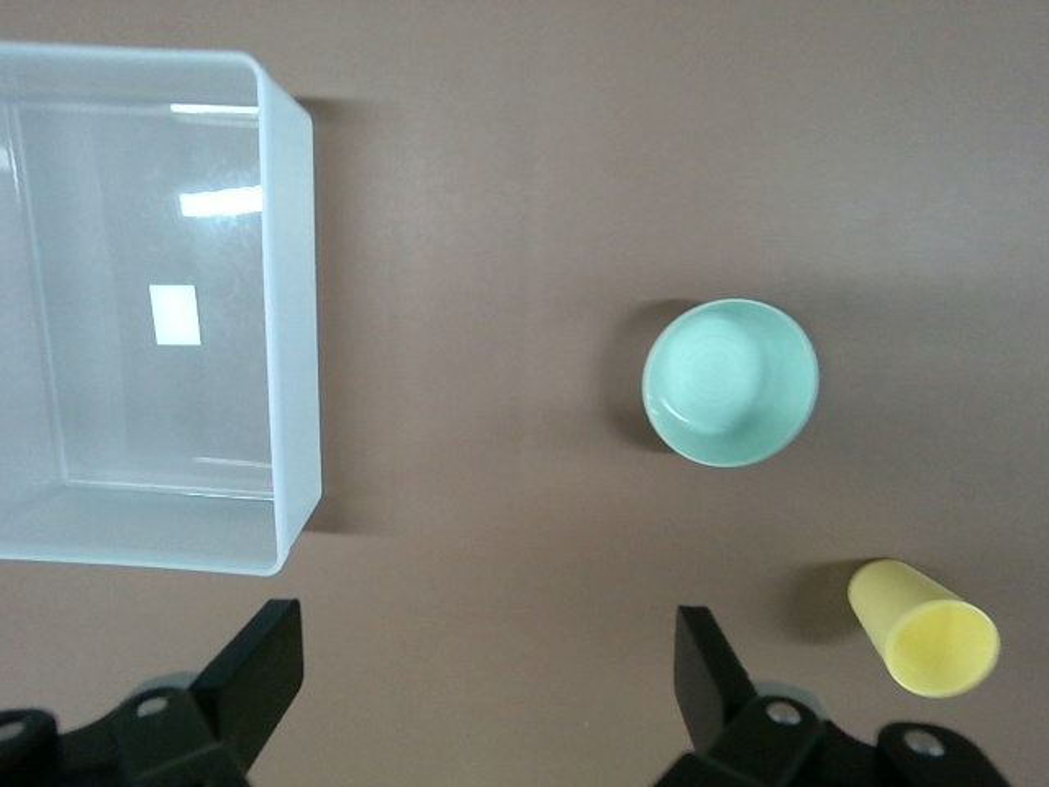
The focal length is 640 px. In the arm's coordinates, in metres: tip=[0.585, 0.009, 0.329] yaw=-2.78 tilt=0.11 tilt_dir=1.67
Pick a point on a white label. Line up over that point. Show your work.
White label: at (176, 327)
Spot straight below the gripper: (529, 395)
Error right in the picture ≈ -0.272 m
Error up in the picture ≈ 0.059 m
Picture right, in the arm's axes = (cos(yaw), sin(yaw)) = (cos(-2.78), sin(-2.78)) = (-0.935, -0.354)
Picture up, in the arm's axes = (-sin(yaw), cos(yaw)) = (0.354, -0.935)
Move = error right × picture right + error up × picture up = -0.272 × (-0.935, -0.354) + 0.059 × (0.354, -0.935) = (0.275, 0.041) m
Goal = tip + move = (0.585, 0.009) + (0.275, 0.041) = (0.860, 0.050) m
Distance to move = √(0.275² + 0.041²) = 0.278 m
Lined up to begin with (within 0.02 m)? 0.278 ≥ 0.02, so no
